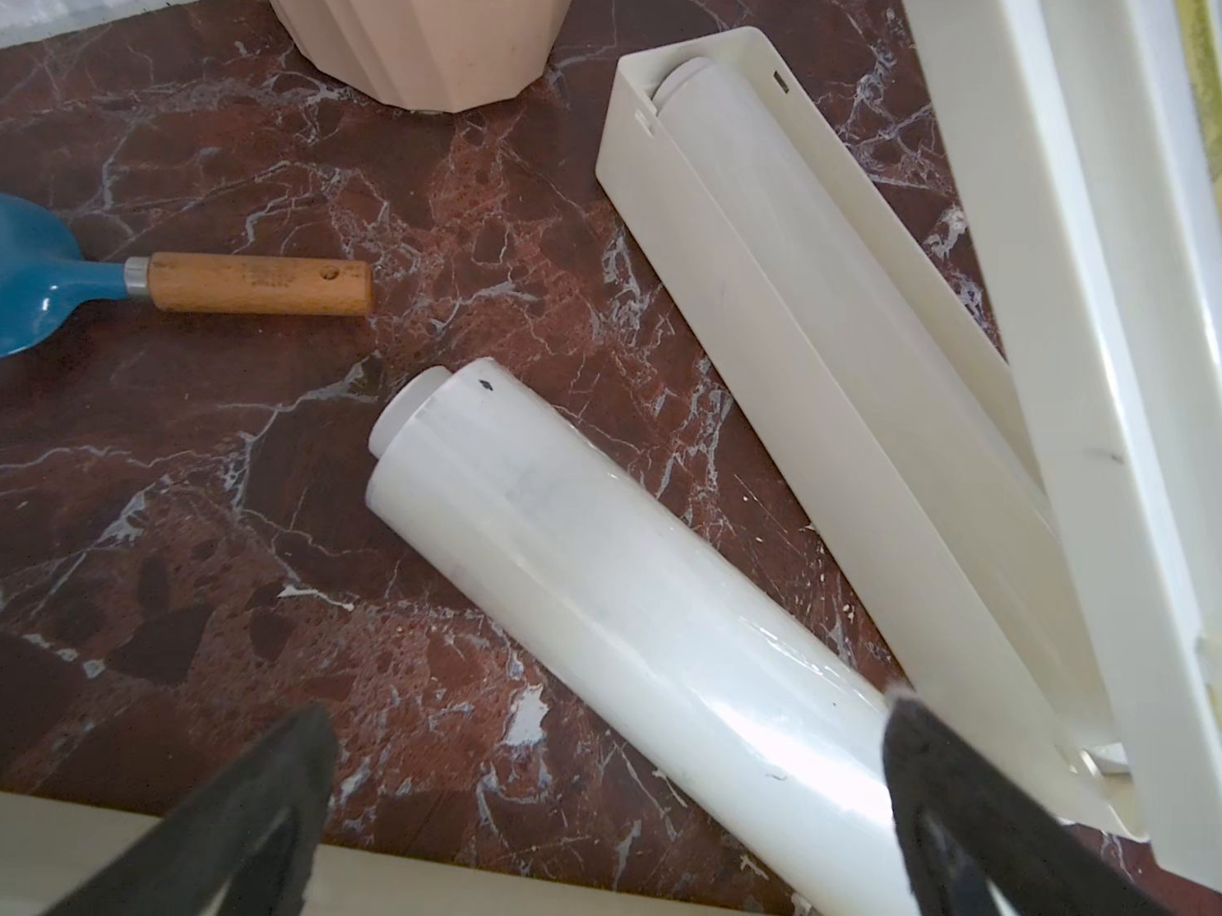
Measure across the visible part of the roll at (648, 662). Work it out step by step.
True size ≈ 6.4 cm
Edges: (601, 716), (733, 567)
Size in pixels = √((733 − 601)² + (716 − 567)²) = 199 px
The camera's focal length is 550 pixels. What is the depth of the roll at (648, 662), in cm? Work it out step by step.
Distance = focal length × true size / size in pixels = 550 × 6.4 / 199 = 17.7 cm
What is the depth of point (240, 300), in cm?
22.5
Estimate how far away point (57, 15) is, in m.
0.286
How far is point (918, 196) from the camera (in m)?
0.370
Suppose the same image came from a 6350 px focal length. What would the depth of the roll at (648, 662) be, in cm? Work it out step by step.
Distance = focal length × true size / size in pixels = 6350 × 6.4 / 199 = 204.2 cm
